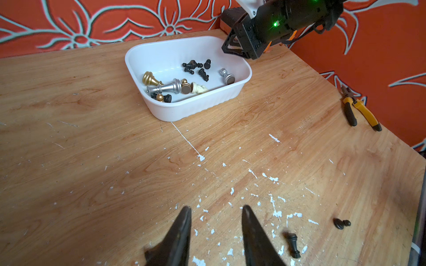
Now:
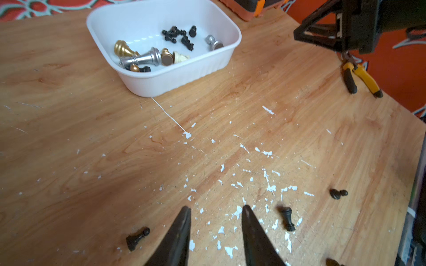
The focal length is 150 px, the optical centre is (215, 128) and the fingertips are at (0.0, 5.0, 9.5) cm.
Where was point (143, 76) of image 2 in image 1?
[166, 105]
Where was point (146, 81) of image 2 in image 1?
[168, 109]
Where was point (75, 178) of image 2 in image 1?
[102, 192]
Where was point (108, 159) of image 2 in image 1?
[131, 177]
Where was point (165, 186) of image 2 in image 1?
[180, 205]
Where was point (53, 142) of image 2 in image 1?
[85, 158]
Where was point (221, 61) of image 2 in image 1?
[233, 92]
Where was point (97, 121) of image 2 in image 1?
[123, 141]
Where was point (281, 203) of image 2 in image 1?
[287, 229]
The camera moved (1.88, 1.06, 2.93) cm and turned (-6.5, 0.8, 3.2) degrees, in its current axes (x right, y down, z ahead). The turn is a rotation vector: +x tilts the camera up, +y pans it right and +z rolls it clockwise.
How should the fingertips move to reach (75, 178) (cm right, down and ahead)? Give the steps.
In image 1: (102, 192)
Lens distortion: small
With the camera's turn undone = (102, 192) rotated by (6.5, -0.8, -3.2) degrees = (107, 179)
Parallax in x = 107 - 75 = 32 px
Pixels from centre = 107 - 215 = -108 px
Depth = (focal length × move right - pixels from centre × move ahead) / parallax = (150 × 1.88 - (-108) × 2.93) / 32 = (282 - (-316.44)) / 32 = 598.44 / 32 = 18.7 cm
Right of the camera ≈ -17.6 cm
Down from the camera ≈ 5.9 cm
Offset = (right, down, depth) - fingertips = (-17.6, 5.9, 18.7) - (0.0, 5.0, 9.5) = (-17.6, 0.9, 9.2) cm
Would the fingertips close on that exact spot? no
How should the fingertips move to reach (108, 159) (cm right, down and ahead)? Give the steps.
In image 1: (131, 177)
Lens distortion: small
With the camera's turn undone = (131, 177) rotated by (6.5, -0.8, -3.2) degrees = (133, 164)
Parallax in x = 133 - 108 = 25 px
Pixels from centre = 133 - 215 = -82 px
Depth = (focal length × move right - pixels from centre × move ahead) / parallax = (150 × 1.88 - (-82) × 2.93) / 25 = (282 - (-240.26)) / 25 = 522.26 / 25 = 20.9 cm
Right of the camera ≈ -15.0 cm
Down from the camera ≈ 4.1 cm
Offset = (right, down, depth) - fingertips = (-15.0, 4.1, 20.9) - (0.0, 5.0, 9.5) = (-15.0, -0.9, 11.4) cm
Would the fingertips close on that exact spot? no
